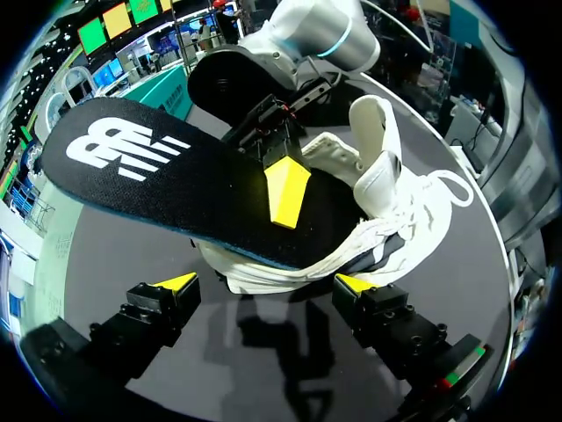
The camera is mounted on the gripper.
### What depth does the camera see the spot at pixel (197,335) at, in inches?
6.5 in.

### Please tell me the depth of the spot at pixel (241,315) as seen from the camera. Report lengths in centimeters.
17.6 cm.

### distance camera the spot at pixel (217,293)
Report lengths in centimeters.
19.2 cm.

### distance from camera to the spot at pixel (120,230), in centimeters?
25.8 cm.

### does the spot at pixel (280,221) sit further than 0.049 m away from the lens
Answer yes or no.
Yes.

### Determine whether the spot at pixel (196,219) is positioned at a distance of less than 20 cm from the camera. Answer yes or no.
Yes.

